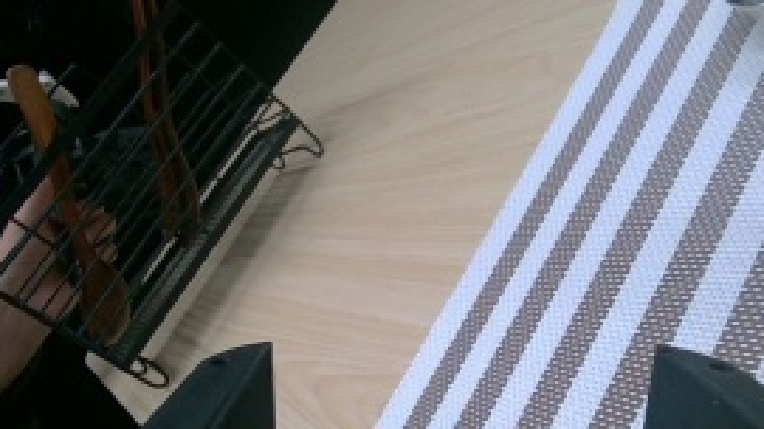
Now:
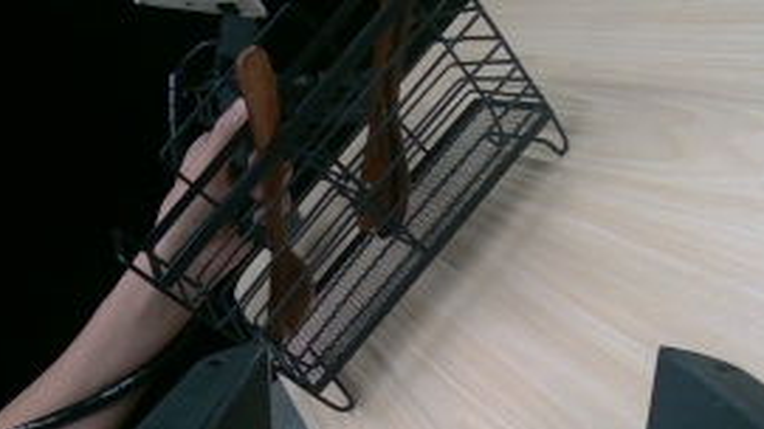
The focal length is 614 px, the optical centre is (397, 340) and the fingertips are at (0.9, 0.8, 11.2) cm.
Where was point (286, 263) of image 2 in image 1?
[98, 274]
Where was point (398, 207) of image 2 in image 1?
[187, 209]
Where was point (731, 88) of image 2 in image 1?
[417, 77]
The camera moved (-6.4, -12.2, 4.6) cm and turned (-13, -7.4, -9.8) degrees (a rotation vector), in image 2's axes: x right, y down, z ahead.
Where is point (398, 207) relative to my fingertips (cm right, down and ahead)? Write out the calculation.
Match in image 1: (187, 209)
Lens distortion: small
With the camera's turn undone = (187, 209) rotated by (13, 7.4, 9.8) degrees = (297, 31)
Disparity in y = 31 - 207 = -176 px
Pixels from centre = 31 - 340 = -309 px
Depth = (focal length × move down - pixels from centre × move ahead) / disparity = (614 × (-12.2) - (-309) × 4.6) / (-176) = (-7490.8 - (-1421.4)) / (-176) = -6069.4 / (-176) = 34.5 cm
Right of the camera = (x - centre x) × depth / focal length = (398 - 397) × 34.5 / 614 = 0.1 cm
Down from the camera = (y - centre y) × depth / focal length = (207 - 340) × 34.5 / 614 = -7.5 cm
From the fingertips = (right, down, depth) - fingertips = (0.1, -7.5, 34.5) - (0.9, 0.8, 11.2) = (-0.8, -8.3, 23.3) cm
Between the fingers? no
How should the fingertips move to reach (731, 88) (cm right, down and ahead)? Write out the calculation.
Match in image 1: (417, 77)
Lens distortion: small
With the camera's turn undone = (417, 77) rotated by (13, 7.4, 9.8) degrees = (571, -100)
Disparity in y = -100 - 88 = -188 px
Pixels from centre = -100 - 340 = -440 px
Depth = (focal length × move down - pixels from centre × move ahead) / disparity = (614 × (-12.2) - (-440) × 4.6) / (-188) = (-7490.8 - (-2024)) / (-188) = -5466.8 / (-188) = 29.1 cm
Right of the camera ≈ 16.0 cm
Down from the camera ≈ -12.0 cm
From the fingertips = (right, down, depth) - fingertips = (16.0, -12.0, 29.1) - (0.9, 0.8, 11.2) = (15.1, -12.8, 17.9) cm
Between the fingers? no
